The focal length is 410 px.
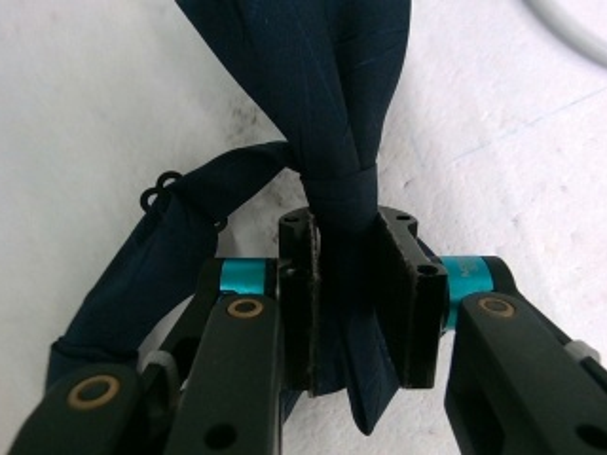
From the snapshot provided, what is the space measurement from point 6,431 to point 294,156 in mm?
109

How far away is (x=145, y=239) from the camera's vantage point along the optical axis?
91 mm

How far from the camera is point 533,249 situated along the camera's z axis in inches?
5.41

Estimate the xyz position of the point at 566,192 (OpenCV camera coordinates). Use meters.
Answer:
(0.089, -0.012, 0.140)

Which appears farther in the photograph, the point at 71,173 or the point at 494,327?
the point at 71,173

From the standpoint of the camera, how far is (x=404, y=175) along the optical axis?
0.424 ft

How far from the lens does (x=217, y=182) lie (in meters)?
0.09

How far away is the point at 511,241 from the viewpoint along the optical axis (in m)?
0.14

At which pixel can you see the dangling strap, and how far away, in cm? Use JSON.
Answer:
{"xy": [147, 275], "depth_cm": 8.9}

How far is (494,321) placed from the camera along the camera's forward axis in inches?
2.58

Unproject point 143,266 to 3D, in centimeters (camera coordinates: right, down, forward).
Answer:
(-3.5, 0.8, 8.9)

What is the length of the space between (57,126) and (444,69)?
0.381 ft

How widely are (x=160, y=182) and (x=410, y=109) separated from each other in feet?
0.26

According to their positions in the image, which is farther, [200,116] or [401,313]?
[200,116]

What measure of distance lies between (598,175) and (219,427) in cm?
15.2

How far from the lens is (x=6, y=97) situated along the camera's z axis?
0.358 feet

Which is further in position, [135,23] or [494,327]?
[135,23]

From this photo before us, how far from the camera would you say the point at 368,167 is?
0.287 ft
